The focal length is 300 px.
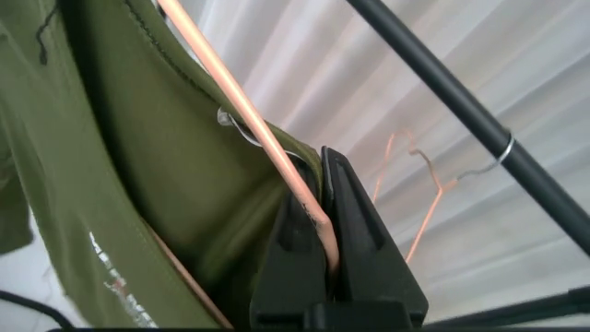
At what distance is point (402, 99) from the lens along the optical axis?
91.9cm

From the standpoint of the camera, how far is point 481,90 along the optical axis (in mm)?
757

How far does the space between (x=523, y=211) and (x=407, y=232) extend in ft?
1.159

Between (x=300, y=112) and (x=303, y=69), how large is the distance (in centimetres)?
16.4

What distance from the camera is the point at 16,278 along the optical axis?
35.00 inches

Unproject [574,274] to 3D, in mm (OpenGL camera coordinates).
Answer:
(757, -295, -786)

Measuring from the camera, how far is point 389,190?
41.36 inches

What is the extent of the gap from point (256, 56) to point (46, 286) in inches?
41.89

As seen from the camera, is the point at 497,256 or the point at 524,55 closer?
the point at 524,55

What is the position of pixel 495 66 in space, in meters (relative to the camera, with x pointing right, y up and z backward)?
(0.499, 0.239, -0.723)

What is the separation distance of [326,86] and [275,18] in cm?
31.3

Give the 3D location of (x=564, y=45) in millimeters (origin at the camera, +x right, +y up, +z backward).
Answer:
(589, 256, -635)

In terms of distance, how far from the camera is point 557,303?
308 mm

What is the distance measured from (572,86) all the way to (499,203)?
13.64 inches

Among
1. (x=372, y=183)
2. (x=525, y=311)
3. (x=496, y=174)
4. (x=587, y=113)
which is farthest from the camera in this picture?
(x=372, y=183)

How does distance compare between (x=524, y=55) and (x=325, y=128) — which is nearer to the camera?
(x=524, y=55)

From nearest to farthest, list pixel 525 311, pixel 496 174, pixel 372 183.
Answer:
pixel 525 311
pixel 496 174
pixel 372 183

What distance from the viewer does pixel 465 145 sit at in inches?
33.59

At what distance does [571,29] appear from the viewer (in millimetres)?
620

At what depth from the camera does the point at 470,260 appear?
96.3 centimetres

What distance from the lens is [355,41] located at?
943 millimetres

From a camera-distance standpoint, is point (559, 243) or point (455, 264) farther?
point (455, 264)

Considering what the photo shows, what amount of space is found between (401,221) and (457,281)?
0.273 metres
